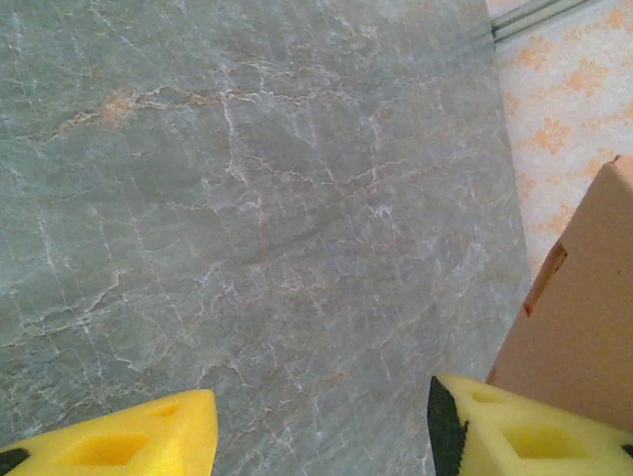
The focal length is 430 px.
Which sits closer to the camera, the surface at (389, 99) or the surface at (261, 369), in this frame?
Answer: The surface at (261, 369)
Estimate the distance from the camera to the surface at (501, 259).
Answer: ~51.4 centimeters
How far is the surface at (10, 150) from where the picture was taken?
Answer: ~15.6 centimeters
What is the depth value of the surface at (595, 224)?
Answer: ~7.6 centimeters
